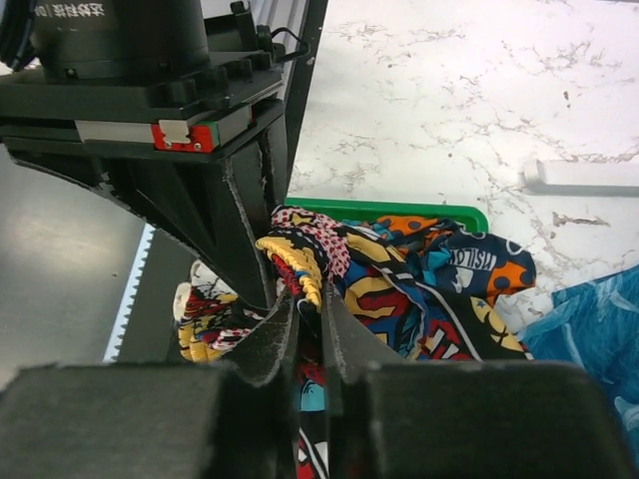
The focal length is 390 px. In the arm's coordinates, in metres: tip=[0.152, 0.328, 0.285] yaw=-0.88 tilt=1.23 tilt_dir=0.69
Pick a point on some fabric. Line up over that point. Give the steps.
Fabric: pixel (589, 331)
Going straight down, the gripper lands at: (312, 294)
Error right in the image ≈ 0.271 m
Error up in the image ≈ 0.015 m, ignoring height (the point only appears below the landing spot because of the viewpoint)
Image right, in the arm's axes = (cos(yaw), sin(yaw)) = (cos(-0.88), sin(-0.88)) = (0.637, -0.771)
Image up, in the arm's axes = (-sin(yaw), cos(yaw)) = (0.771, 0.637)
Move = error right * image right + error up * image up = 0.271 * (0.637, -0.771) + 0.015 * (0.771, 0.637) = (0.184, -0.199) m
Goal = tip + move = (0.152, 0.328) + (0.184, -0.199) = (0.336, 0.129) m
Distance to move = sqrt(0.184^2 + (-0.199)^2) = 0.271 m
Already lined up (within 0.02 m)? 0.271 >= 0.02, so no
